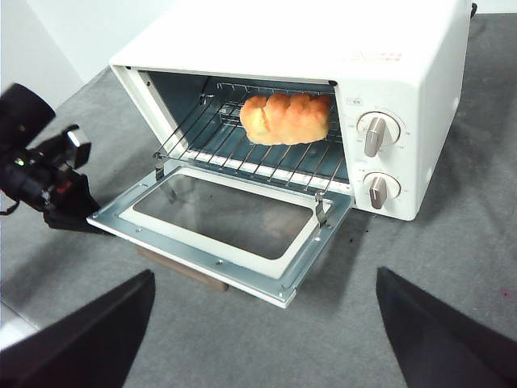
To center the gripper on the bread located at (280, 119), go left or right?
right
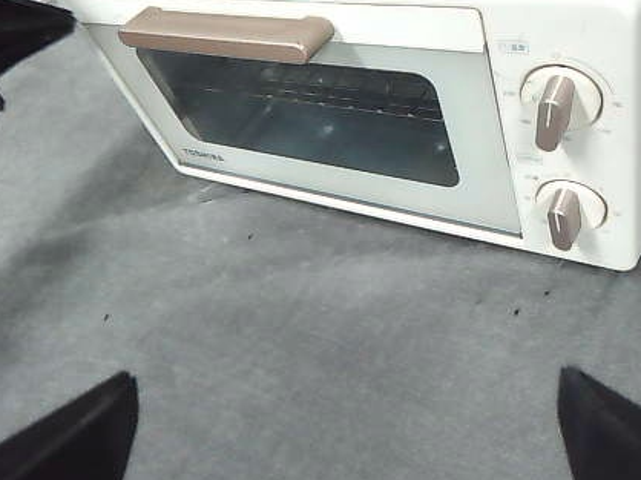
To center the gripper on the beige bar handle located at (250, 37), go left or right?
left
